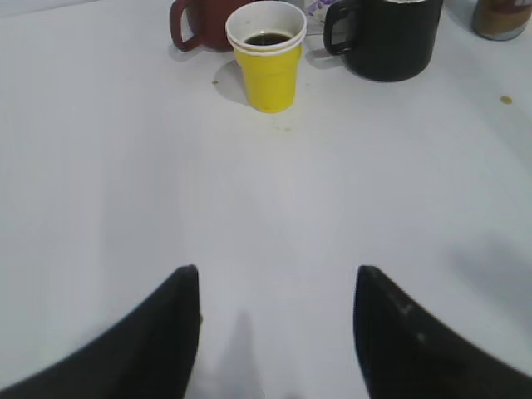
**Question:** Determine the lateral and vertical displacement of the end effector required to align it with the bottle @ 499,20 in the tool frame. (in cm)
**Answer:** Right: 24.0 centimetres / up: 8.3 centimetres

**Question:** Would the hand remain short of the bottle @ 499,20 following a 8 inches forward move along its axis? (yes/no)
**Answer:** Yes

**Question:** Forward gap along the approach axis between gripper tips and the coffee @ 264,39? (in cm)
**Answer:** 31.6 centimetres

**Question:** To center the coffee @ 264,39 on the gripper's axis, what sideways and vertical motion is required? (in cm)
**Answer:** Left: 0.6 centimetres / up: 6.6 centimetres

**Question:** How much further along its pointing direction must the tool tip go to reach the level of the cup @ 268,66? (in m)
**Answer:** 0.268 metres

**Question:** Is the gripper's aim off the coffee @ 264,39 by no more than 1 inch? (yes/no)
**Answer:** No

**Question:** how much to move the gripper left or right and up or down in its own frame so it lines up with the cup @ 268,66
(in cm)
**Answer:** Left: 0.2 centimetres / up: 4.6 centimetres

